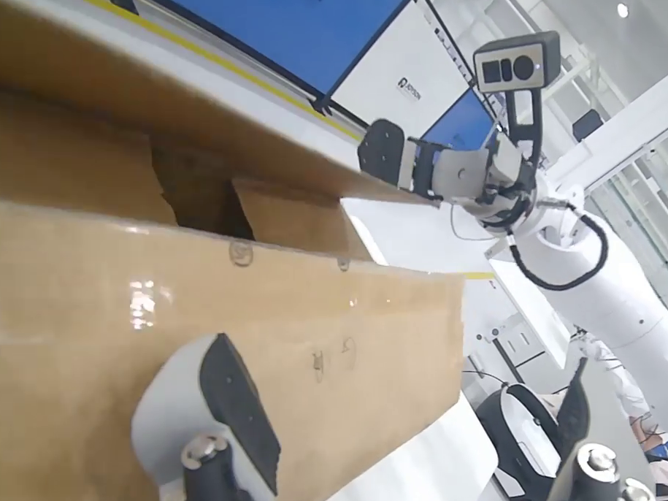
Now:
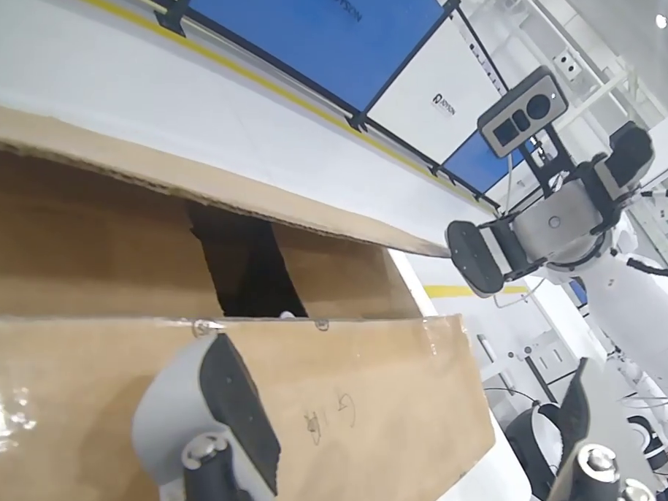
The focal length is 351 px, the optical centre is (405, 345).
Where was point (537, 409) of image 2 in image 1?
[506, 390]
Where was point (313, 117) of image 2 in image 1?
[275, 100]
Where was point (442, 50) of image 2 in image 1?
[407, 33]
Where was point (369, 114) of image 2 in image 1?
[333, 97]
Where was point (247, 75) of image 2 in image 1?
[204, 54]
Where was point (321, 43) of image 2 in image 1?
[282, 22]
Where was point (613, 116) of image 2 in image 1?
[576, 104]
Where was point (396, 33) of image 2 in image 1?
[360, 14]
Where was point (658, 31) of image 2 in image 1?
[620, 20]
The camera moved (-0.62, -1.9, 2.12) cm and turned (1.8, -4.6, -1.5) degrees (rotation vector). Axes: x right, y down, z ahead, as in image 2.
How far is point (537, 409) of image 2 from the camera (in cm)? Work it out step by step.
In image 1: (506, 390)
Lens distortion: small
Corrected for the turn = (506, 390) rotated by (-1.8, 4.6, 1.5) degrees = (536, 406)
Parallax in y = 406 - 409 = -3 px, too small to triangulate
Depth ≈ 194.0 cm
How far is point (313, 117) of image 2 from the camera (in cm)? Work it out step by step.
In image 1: (275, 100)
Lens distortion: too large to triangulate
Depth ≈ 226.4 cm
